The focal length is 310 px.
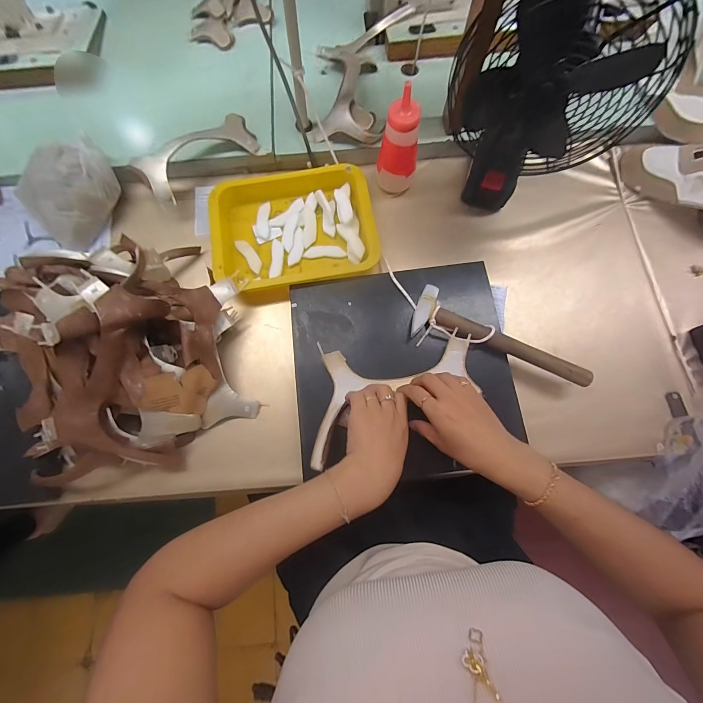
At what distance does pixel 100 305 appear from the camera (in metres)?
0.375

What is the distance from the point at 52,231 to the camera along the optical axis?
0.490m

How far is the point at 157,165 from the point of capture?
18.85 inches

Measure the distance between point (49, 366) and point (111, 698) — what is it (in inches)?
14.84

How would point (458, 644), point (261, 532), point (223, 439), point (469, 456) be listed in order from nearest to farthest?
point (458, 644), point (261, 532), point (469, 456), point (223, 439)

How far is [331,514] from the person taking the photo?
28.7 centimetres

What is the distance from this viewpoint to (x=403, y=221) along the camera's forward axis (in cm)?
53.6

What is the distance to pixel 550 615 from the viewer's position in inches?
8.21

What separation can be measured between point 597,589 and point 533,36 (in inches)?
22.77

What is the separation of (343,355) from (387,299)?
0.109m

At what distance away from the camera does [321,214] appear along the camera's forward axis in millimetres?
517

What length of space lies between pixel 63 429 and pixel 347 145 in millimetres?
586

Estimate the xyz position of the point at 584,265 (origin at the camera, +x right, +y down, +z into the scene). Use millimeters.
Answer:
(381, -140, 501)

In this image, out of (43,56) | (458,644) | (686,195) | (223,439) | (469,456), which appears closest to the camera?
(458,644)

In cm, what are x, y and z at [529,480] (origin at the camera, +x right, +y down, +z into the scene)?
(17.7, 12.8, 30.5)

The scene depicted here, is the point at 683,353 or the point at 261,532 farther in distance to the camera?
the point at 683,353

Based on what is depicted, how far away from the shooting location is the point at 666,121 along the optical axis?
0.514 metres

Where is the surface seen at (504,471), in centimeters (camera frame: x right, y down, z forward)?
(15.5, 12.1, 31.2)

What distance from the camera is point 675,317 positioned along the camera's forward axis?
18.97 inches

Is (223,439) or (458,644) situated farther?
(223,439)

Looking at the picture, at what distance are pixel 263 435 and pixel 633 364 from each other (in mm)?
558

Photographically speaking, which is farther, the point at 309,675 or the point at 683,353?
the point at 683,353

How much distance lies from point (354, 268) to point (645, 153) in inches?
20.85
